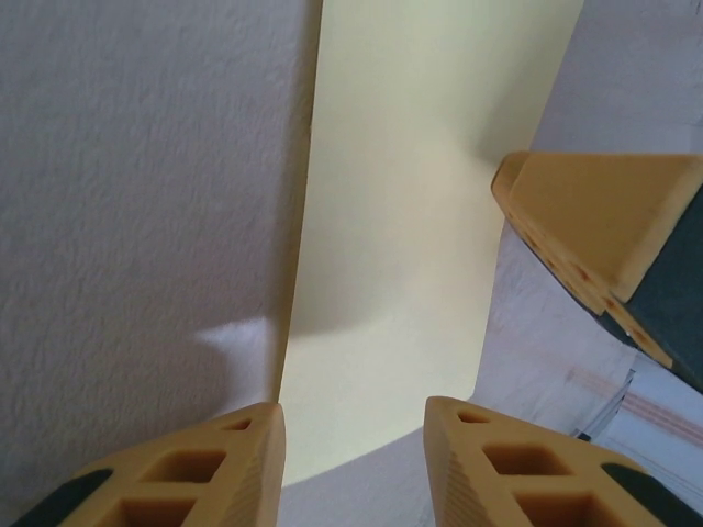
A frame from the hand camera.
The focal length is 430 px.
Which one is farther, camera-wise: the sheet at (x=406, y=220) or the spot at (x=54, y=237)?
sheet at (x=406, y=220)
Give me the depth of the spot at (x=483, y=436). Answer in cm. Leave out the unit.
7.2
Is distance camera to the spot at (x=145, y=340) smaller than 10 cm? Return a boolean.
True
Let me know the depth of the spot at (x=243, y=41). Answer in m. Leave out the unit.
0.071
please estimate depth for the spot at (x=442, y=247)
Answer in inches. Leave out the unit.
5.3
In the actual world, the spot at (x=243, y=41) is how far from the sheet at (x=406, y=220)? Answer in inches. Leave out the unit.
2.5
